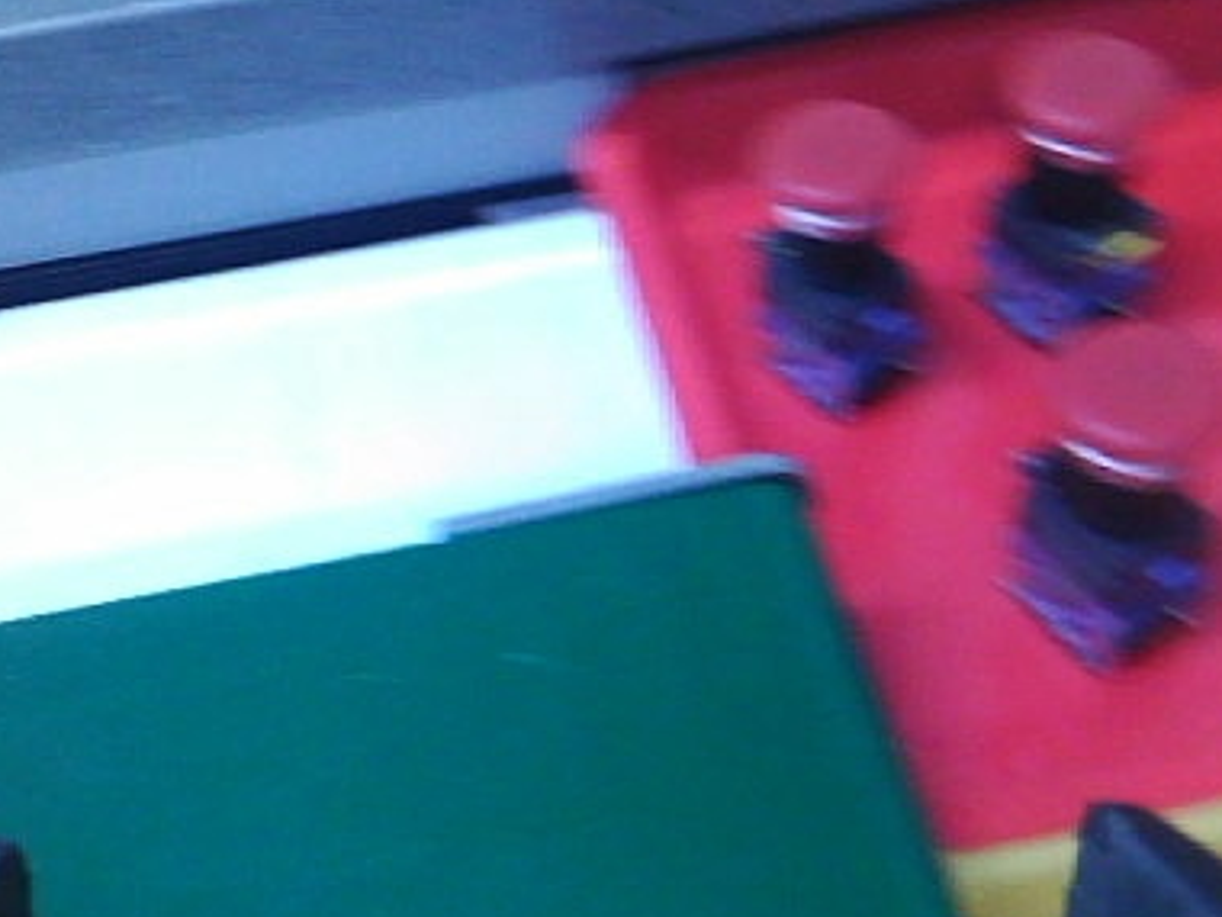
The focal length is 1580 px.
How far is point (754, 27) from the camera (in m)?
0.439
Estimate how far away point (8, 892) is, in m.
0.104
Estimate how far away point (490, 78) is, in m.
0.439
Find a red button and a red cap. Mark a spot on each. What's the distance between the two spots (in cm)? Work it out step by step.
Red button: at (837, 156), depth ≈ 37.5 cm
Red cap: at (1085, 91), depth ≈ 38.1 cm
Gap across the image ≈ 6.2 cm
Depth gap = 38.1 − 37.5 = 0.6 cm
Total distance = √(gap across the image² + depth gap²) = √(6.2² + 0.6²) = 6.2 cm
